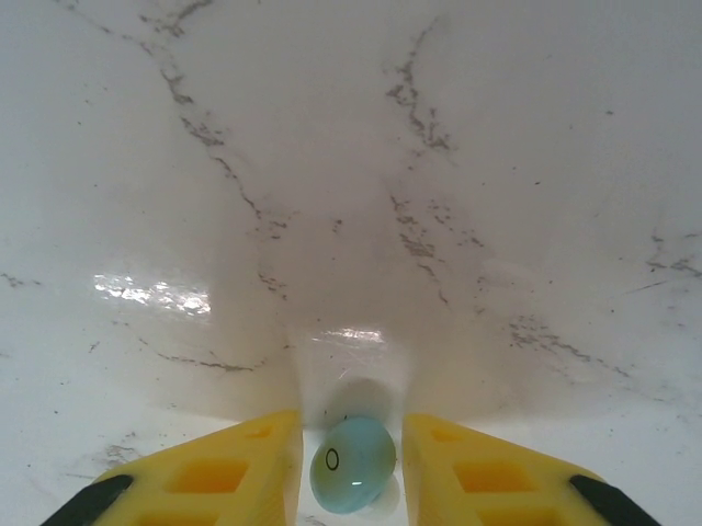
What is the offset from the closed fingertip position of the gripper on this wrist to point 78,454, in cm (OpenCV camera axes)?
(-6.5, 0.9, 0.6)

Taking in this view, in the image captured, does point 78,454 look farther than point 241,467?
Yes

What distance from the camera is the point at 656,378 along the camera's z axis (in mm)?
92

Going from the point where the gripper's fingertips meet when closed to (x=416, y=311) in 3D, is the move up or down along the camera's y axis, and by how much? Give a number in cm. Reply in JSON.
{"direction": "up", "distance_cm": 2.6}

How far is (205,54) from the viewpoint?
0.063 meters

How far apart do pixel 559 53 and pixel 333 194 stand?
41 mm

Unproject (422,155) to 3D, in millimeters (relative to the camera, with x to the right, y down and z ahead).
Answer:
(11, -18, 70)

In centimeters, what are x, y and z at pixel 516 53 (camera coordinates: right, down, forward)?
(2.4, -3.1, 6.4)

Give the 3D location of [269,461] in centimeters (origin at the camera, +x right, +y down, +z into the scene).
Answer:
(-1.3, 3.1, 6.7)

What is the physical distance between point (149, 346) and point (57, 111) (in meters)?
0.046

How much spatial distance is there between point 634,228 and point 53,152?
100 mm

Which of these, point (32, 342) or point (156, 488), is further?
point (32, 342)

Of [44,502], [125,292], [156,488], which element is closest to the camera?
[156,488]

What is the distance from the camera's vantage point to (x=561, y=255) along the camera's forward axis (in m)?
0.079

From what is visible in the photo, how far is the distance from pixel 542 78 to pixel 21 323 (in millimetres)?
104

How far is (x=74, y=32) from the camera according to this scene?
62mm

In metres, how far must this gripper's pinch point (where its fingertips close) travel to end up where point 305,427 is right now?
0.012

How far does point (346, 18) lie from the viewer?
0.202ft

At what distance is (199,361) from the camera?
8.8cm

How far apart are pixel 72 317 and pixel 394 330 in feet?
0.206

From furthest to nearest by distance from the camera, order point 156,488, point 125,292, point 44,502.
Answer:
point 44,502 → point 125,292 → point 156,488

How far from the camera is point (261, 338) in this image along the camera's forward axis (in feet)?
0.281

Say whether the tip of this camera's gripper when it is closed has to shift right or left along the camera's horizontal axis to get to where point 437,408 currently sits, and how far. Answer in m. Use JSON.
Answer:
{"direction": "right", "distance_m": 0.018}

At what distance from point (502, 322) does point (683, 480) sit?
0.071 m

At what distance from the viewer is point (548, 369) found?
0.090 meters

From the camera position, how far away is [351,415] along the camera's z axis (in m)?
0.095

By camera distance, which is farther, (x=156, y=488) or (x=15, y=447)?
(x=15, y=447)
